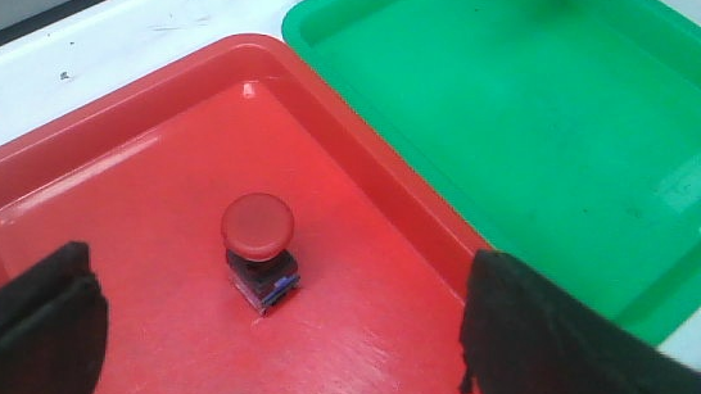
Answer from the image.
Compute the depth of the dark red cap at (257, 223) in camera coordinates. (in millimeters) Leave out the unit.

318

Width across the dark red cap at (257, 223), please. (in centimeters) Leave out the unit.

3.6

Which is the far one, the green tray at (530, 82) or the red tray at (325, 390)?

green tray

